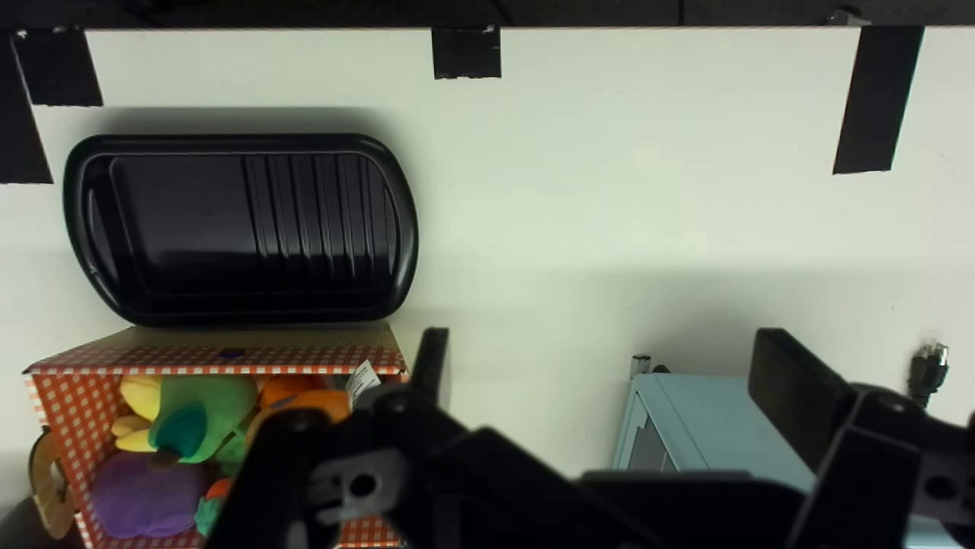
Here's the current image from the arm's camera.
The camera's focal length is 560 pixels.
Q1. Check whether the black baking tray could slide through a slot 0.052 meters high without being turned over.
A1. yep

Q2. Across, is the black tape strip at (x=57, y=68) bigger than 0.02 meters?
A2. yep

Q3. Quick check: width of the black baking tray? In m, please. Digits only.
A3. 0.154

